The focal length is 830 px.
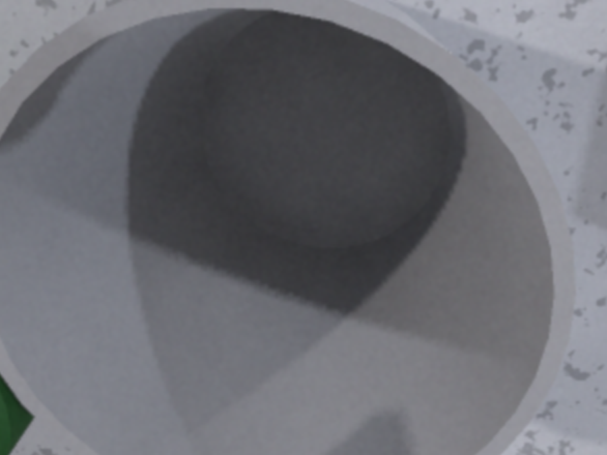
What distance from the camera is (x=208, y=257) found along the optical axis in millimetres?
185

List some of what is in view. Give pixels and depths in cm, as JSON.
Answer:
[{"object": "cup", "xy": [266, 253], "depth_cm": 19.7}]

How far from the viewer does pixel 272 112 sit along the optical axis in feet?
0.625

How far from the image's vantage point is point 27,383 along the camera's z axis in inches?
5.26

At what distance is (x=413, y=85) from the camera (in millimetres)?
183

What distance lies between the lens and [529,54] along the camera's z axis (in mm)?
181

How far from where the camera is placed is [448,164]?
18.7 centimetres

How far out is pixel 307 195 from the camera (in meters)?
0.198

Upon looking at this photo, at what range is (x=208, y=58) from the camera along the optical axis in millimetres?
181
